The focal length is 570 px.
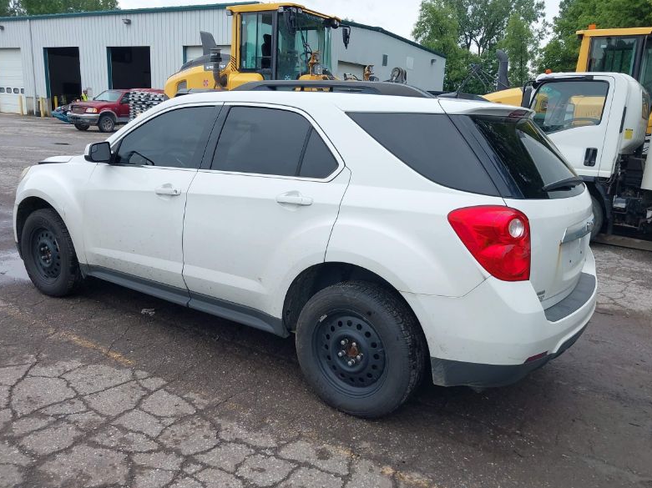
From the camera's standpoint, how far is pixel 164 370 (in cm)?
377

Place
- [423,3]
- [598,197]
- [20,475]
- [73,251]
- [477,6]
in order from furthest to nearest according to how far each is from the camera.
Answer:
[477,6], [423,3], [598,197], [73,251], [20,475]

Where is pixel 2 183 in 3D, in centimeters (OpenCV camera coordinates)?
(-609, -113, 1077)

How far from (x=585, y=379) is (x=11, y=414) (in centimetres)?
362

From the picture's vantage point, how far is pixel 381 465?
2.89m

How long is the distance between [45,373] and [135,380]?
0.59 meters

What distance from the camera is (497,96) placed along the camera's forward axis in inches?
367

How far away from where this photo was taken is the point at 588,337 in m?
4.69

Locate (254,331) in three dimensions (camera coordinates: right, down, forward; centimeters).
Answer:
(-57, 69, 450)

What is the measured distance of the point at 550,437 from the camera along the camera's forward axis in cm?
322

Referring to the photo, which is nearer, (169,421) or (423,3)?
(169,421)

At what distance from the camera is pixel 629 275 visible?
262 inches

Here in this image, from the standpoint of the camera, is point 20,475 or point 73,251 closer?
point 20,475

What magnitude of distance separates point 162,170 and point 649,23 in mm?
28201

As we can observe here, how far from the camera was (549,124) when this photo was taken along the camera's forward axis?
8186 millimetres

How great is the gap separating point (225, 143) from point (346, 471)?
7.20ft

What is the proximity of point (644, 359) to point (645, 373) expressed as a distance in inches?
10.3

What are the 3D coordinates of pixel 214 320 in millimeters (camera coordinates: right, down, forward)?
(-911, 625, 4656)

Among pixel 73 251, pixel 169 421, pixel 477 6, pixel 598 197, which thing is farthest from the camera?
pixel 477 6

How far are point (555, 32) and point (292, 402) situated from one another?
42.6 metres

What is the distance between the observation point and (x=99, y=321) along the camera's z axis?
452cm

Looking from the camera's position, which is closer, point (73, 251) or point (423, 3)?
point (73, 251)

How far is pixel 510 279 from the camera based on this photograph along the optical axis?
9.25 ft
